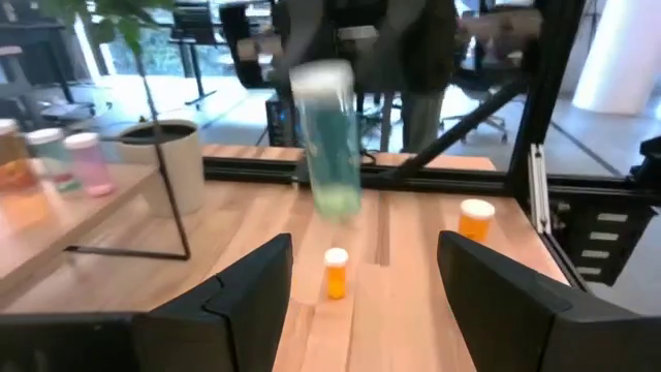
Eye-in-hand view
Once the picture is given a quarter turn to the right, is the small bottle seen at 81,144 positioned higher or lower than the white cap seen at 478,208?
Higher
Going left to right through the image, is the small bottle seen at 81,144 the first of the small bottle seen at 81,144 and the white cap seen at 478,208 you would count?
Yes
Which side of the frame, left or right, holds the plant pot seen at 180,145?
Left
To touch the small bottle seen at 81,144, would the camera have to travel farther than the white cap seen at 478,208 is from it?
No
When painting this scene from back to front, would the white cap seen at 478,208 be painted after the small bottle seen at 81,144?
No
